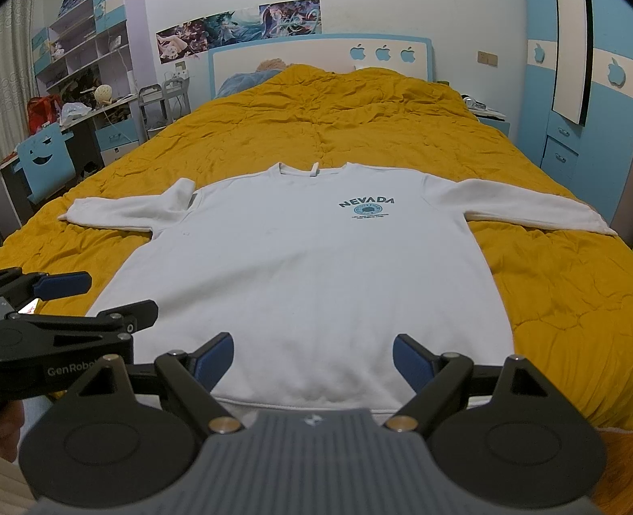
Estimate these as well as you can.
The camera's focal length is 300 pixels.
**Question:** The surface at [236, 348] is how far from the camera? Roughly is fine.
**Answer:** 0.3 m

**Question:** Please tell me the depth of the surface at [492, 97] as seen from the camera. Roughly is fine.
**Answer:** 1.8 m

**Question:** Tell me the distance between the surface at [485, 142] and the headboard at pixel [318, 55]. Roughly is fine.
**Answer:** 1.4 m

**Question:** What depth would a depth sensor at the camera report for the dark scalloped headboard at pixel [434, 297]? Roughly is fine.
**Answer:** not found

